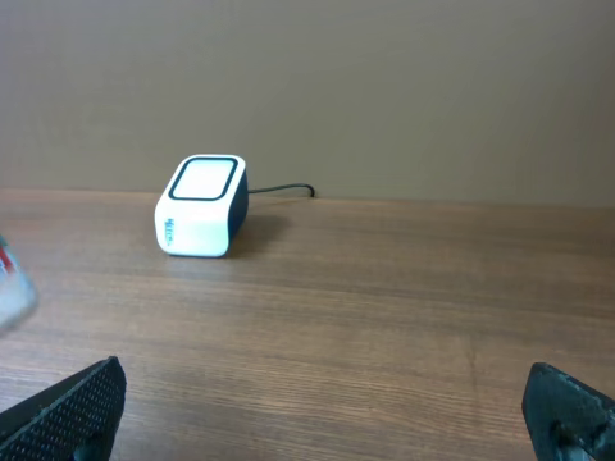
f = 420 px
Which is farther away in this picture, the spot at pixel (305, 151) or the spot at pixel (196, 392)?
Farther: the spot at pixel (305, 151)

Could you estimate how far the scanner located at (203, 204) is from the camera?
Close to 47.7 cm.

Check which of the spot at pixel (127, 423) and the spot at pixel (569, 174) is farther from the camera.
The spot at pixel (569, 174) is farther.

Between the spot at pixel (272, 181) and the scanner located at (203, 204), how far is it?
It's about 17.6 cm.

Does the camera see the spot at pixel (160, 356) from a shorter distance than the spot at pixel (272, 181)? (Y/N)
Y

